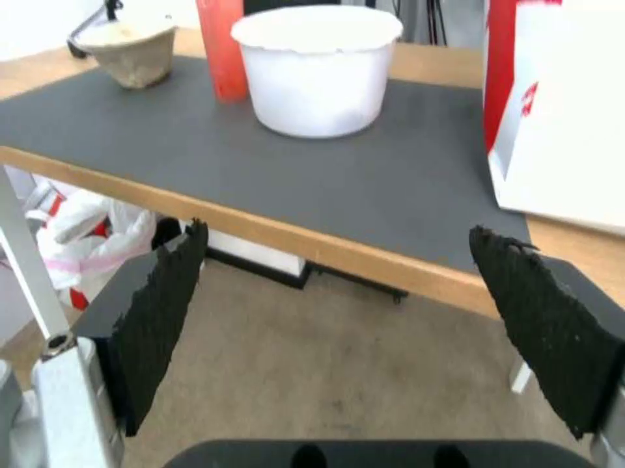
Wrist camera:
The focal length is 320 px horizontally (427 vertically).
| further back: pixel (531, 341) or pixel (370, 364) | pixel (370, 364) |
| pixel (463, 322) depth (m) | 1.256 |
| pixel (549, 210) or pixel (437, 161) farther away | pixel (437, 161) |
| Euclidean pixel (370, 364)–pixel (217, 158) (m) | 0.912 |
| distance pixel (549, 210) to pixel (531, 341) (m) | 0.249 |
